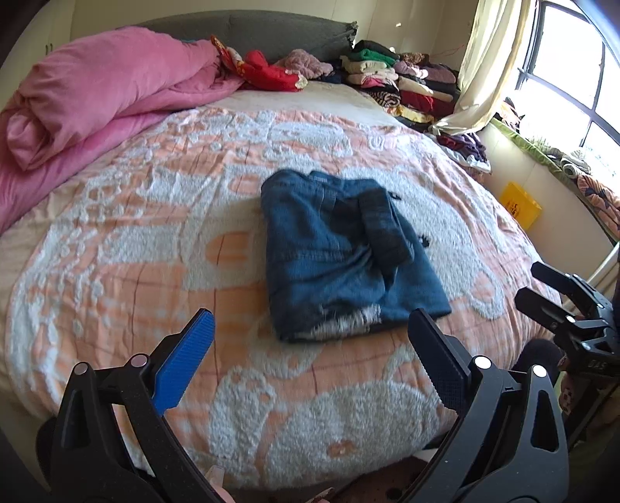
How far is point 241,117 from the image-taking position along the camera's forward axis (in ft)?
1.621

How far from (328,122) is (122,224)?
1.880 feet

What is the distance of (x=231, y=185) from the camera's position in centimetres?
31.6

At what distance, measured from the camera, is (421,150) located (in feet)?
2.016

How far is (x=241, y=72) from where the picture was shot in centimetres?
83.0

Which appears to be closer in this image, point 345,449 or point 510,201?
point 345,449

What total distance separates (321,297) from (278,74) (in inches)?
41.65

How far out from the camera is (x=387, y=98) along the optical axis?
4.548ft

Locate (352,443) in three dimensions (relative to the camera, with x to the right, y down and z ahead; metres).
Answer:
(0.038, 0.169, 0.150)

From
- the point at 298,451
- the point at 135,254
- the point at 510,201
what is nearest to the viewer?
the point at 298,451

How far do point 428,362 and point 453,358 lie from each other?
1.9 centimetres

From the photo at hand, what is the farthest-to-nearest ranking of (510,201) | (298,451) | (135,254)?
(510,201) → (135,254) → (298,451)

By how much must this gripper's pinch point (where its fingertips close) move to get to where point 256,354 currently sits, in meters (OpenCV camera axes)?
(-0.042, 0.052, 0.046)

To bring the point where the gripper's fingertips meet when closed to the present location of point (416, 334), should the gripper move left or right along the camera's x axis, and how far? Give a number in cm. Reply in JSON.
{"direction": "right", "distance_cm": 5.0}

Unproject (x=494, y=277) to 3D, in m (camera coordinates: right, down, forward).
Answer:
(0.288, 0.047, 0.285)

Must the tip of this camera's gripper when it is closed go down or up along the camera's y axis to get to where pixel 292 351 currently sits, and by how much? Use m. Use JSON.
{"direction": "down", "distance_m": 0.052}

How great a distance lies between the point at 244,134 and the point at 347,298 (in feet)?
1.422

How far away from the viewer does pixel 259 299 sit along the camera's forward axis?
8.09 inches

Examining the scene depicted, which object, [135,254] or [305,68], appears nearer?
[135,254]

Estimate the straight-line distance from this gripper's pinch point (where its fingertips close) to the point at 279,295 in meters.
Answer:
0.047

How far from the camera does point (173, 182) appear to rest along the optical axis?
298 millimetres

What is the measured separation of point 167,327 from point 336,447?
0.177 metres

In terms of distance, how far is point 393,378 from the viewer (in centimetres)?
18.3

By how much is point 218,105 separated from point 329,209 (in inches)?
27.27

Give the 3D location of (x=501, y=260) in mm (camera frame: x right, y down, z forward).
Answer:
(339, 24, 318)

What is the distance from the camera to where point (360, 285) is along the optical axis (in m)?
0.185

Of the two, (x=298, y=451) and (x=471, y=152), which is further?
(x=471, y=152)
